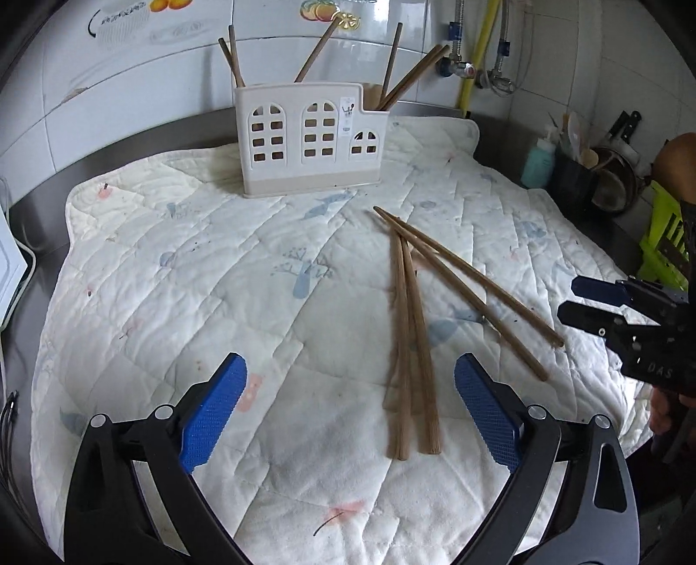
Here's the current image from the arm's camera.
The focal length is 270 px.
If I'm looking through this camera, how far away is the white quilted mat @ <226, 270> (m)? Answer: 0.215
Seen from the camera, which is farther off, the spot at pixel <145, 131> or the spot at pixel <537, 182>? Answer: spot at pixel <537, 182>
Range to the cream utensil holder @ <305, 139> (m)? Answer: 0.284
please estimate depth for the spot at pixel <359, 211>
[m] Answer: 0.297
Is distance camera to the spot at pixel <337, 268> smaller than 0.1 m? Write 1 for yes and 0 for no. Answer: 0
